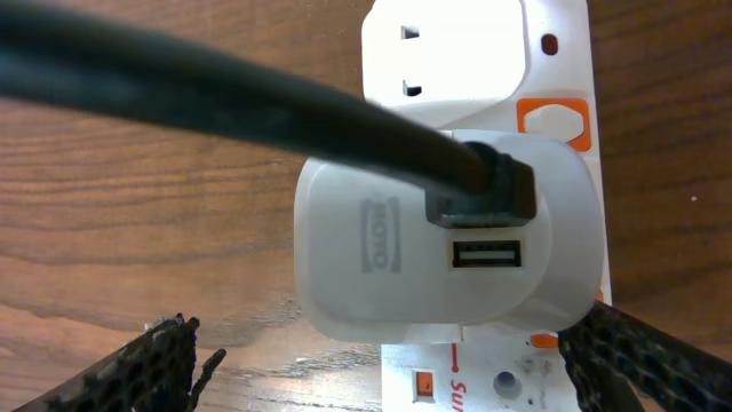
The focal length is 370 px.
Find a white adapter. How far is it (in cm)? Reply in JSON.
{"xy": [407, 280], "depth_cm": 7.7}
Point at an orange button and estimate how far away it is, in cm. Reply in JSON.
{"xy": [527, 104], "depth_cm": 10.6}
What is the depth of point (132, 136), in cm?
17.5
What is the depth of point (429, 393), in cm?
10.6
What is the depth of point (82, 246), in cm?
17.8
